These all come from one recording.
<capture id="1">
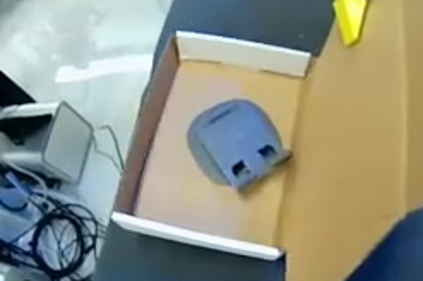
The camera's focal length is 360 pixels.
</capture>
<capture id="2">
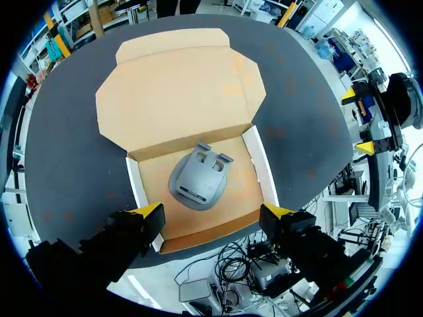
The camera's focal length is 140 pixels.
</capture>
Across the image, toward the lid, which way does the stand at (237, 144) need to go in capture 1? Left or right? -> right
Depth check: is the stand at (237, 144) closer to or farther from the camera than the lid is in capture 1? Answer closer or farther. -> farther
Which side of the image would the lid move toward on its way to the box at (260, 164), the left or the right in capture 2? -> right
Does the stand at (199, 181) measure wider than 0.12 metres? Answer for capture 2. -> No.
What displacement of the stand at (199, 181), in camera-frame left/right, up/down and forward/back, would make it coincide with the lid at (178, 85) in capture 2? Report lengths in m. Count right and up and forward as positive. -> (-0.029, 0.134, -0.023)
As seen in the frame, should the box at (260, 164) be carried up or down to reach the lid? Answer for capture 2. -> up
